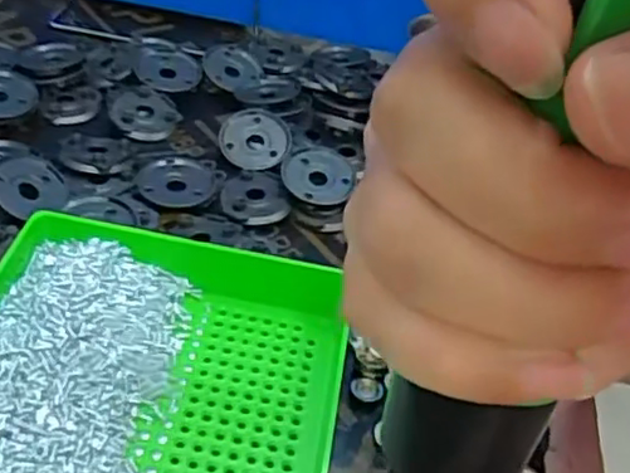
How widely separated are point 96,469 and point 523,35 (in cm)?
23.2

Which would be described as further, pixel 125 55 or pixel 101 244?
pixel 125 55

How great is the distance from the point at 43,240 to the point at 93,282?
4.0 centimetres

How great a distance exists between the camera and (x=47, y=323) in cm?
30.7

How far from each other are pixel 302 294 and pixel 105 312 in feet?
0.285

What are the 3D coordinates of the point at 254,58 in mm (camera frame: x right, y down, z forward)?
(-42, -124, 528)

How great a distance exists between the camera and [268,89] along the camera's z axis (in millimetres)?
497

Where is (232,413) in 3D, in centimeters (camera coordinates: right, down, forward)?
(-3.3, 7.1, 31.8)

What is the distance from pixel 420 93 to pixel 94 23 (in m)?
0.487

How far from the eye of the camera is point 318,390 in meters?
0.333

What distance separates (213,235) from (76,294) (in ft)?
0.306

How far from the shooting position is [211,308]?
13.97 inches

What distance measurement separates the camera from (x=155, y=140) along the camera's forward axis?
458 mm

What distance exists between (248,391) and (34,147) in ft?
0.665

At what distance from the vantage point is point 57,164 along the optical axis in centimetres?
42.5

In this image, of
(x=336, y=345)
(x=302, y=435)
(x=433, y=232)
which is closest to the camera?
(x=433, y=232)

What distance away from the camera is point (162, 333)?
0.334 meters

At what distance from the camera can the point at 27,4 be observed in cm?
56.0

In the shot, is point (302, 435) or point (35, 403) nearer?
point (35, 403)

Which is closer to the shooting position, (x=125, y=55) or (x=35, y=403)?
(x=35, y=403)

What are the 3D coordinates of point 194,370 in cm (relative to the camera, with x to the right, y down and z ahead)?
(-5.1, 5.6, 33.1)

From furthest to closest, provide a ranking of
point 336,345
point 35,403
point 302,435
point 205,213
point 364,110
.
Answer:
point 364,110 → point 205,213 → point 336,345 → point 302,435 → point 35,403

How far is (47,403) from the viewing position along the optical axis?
11.20 inches
